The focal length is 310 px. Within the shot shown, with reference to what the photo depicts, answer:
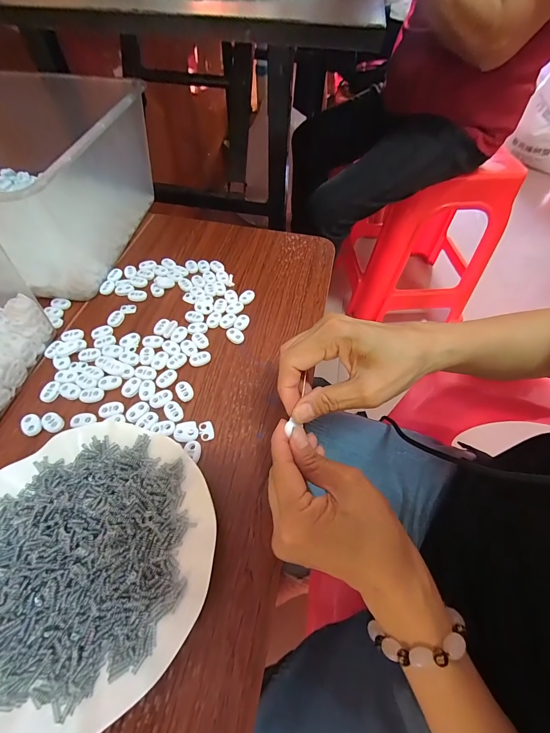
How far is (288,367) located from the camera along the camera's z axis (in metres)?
0.23

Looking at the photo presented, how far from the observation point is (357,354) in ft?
0.75

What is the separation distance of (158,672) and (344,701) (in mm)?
217

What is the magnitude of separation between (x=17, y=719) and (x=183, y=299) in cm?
35.5

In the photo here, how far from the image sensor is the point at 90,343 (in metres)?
0.35

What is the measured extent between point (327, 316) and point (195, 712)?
0.911 ft

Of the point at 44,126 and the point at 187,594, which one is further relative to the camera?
the point at 44,126

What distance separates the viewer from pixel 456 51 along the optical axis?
511mm

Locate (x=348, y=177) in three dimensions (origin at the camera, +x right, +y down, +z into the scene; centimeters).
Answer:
(15.5, -40.2, 66.2)

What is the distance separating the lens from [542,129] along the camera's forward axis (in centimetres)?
149.9

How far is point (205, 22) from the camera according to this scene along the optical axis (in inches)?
12.49

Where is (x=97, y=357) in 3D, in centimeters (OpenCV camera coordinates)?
(-19.1, -1.0, 33.5)

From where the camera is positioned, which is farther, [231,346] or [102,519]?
[231,346]

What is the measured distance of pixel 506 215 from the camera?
0.78 meters

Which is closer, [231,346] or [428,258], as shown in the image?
[231,346]

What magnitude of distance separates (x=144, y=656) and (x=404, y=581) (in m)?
0.17

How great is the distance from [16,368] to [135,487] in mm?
180

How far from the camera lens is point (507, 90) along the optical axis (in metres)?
0.58

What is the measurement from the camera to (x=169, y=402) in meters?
0.31

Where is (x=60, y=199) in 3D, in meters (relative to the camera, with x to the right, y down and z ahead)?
(-0.287, -0.224, 0.418)

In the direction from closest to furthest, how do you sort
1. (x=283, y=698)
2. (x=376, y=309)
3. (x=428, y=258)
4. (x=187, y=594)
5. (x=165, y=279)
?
(x=187, y=594) → (x=283, y=698) → (x=165, y=279) → (x=376, y=309) → (x=428, y=258)

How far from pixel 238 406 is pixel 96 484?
13.4 centimetres

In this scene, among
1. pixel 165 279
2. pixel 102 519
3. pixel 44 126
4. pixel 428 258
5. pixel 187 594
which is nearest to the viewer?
pixel 187 594
